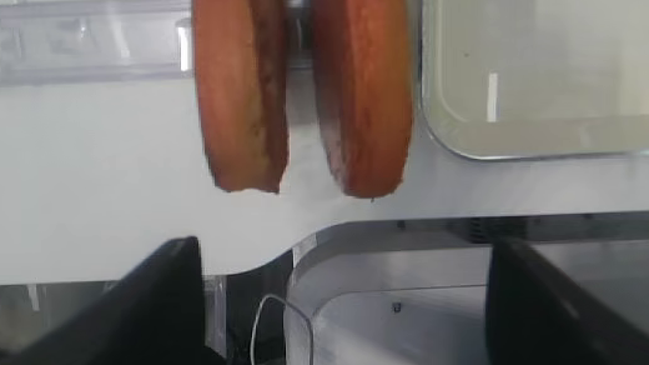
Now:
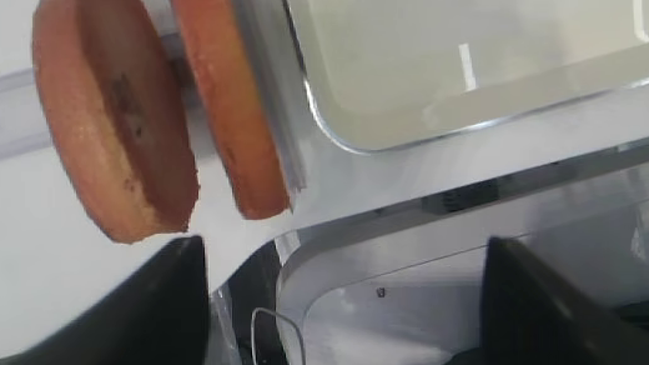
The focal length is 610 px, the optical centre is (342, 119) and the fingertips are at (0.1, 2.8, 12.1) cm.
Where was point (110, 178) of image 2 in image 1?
[240, 117]
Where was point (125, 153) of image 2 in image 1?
[260, 95]
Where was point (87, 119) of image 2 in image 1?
[234, 51]
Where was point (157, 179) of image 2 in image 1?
[273, 132]
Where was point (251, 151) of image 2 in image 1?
[388, 121]
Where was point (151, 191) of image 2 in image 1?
[269, 142]
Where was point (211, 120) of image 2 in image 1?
[356, 80]
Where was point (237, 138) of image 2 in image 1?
[379, 103]
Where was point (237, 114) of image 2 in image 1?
[385, 78]
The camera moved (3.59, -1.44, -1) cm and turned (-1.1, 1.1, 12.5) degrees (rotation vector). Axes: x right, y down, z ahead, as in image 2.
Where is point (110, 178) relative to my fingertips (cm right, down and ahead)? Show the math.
Same point in image 1: (240, 117)
Lens distortion: small
Corrected for the turn = (240, 117) rotated by (1.1, -1.1, -12.5) degrees = (229, 129)
Disparity in x = 229 - 110 = 119 px
Pixels from centre = 229 - 342 = -113 px
Depth = (focal length * move right - pixels from centre * move ahead) / disparity = (610 * 3.59 - (-113) * (-1)) / 119 = (2189.9 - 113) / 119 = 2076.9 / 119 = 17.5 cm
Right of the camera = (x - centre x) * depth / focal length = (110 - 342) * 17.5 / 610 = -6.7 cm
Down from the camera = (y - centre y) * depth / focal length = (178 - 119) * 17.5 / 610 = 1.7 cm
Offset = (right, down, depth) - fingertips = (-6.7, 1.7, 17.5) - (0.1, 2.8, 12.1) = (-6.8, -1.1, 5.4) cm
Would the fingertips close on that exact spot? no
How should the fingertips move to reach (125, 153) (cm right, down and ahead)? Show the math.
Same point in image 1: (260, 95)
Lens distortion: small
Corrected for the turn = (260, 95) rotated by (1.1, -1.1, -12.5) degrees = (244, 103)
Disparity in x = 244 - 125 = 119 px
Pixels from centre = 244 - 342 = -98 px
Depth = (focal length * move right - pixels from centre * move ahead) / disparity = (610 * 3.59 - (-98) * (-1)) / 119 = (2189.9 - 98) / 119 = 2091.9 / 119 = 17.6 cm
Right of the camera = (x - centre x) * depth / focal length = (125 - 342) * 17.6 / 610 = -6.3 cm
Down from the camera = (y - centre y) * depth / focal length = (153 - 119) * 17.6 / 610 = 1.0 cm
Offset = (right, down, depth) - fingertips = (-6.3, 1.0, 17.6) - (0.1, 2.8, 12.1) = (-6.4, -1.8, 5.5) cm
Would the fingertips close on that exact spot? no
